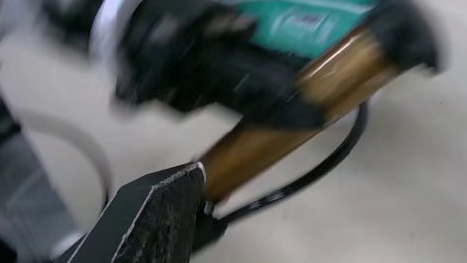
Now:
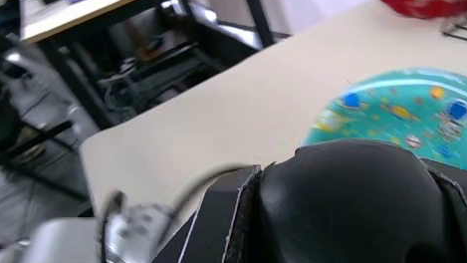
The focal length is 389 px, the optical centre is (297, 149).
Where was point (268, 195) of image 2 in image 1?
moved
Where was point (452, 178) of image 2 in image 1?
on the gripper
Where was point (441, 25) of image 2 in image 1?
out of view
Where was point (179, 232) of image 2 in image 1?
on the gripper
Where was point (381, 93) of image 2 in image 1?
out of view
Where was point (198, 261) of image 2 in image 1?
on the gripper
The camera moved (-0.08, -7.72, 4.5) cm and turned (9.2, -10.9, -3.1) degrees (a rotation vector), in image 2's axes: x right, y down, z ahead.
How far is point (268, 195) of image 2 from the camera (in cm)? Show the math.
Same point in image 1: it moved, so can't triangulate
Depth by eye ≈ 7.7 cm
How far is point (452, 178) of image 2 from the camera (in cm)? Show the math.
Same point in image 1: it moves with the camera, so can't triangulate
Depth by eye ≈ 7.9 cm
